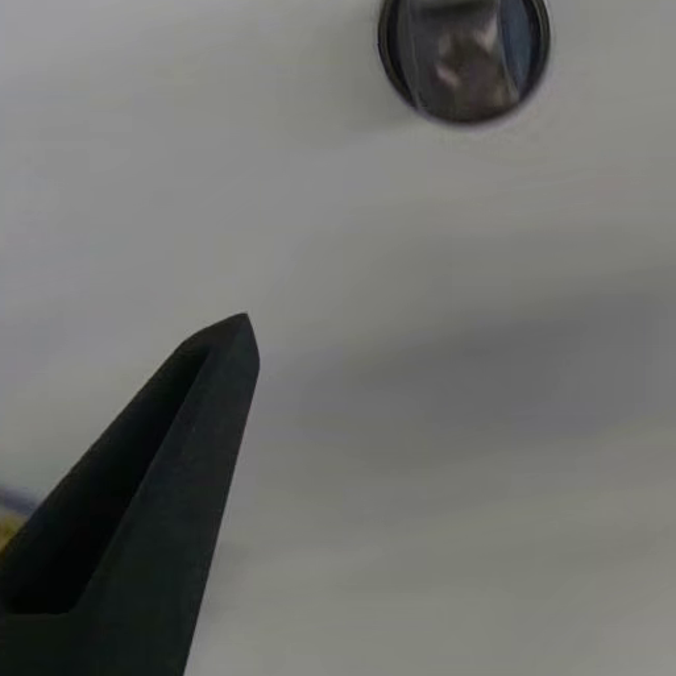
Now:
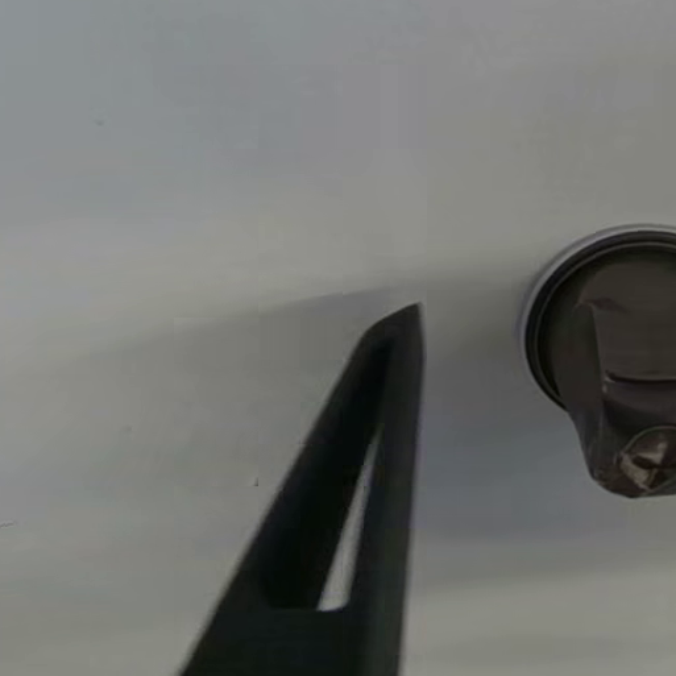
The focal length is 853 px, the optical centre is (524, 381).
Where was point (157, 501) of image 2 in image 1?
[107, 230]
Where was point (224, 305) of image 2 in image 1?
[145, 37]
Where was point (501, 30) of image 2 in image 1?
out of view
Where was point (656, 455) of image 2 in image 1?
[446, 68]
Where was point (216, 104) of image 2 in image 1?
out of view
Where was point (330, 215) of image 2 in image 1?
out of view
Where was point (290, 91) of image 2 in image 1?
out of view
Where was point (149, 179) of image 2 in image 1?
out of view
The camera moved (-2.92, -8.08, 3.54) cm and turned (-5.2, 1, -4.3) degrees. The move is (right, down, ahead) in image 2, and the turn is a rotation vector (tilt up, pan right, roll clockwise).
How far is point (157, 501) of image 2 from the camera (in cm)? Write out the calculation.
In image 1: (107, 230)
Lens distortion: small
Corrected for the turn = (107, 230) rotated by (5.2, -1, 4.3) degrees = (95, 114)
Parallax in y = 114 − 501 = -387 px
Pixels from centre = 114 − 381 = -267 px
Depth = (focal length × move down − pixels from centre × move ahead) / parallax = (853 × (-8.08) − (-267) × 3.54) / (-387) = (-6892.24 − (-945.18)) / (-387) = -5947.06 / (-387) = 15.4 cm
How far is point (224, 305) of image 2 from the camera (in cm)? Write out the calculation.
In image 1: (145, 37)
Lens distortion: small
Corrected for the turn = (145, 37) rotated by (5.2, -1, 4.3) degrees = (141, -90)
Parallax in y = -90 − 305 = -395 px
Pixels from centre = -90 − 381 = -471 px
Depth = (focal length × move down − pixels from centre × move ahead) / parallax = (853 × (-8.08) − (-471) × 3.54) / (-395) = (-6892.24 − (-1667.34)) / (-395) = -5224.9 / (-395) = 13.2 cm
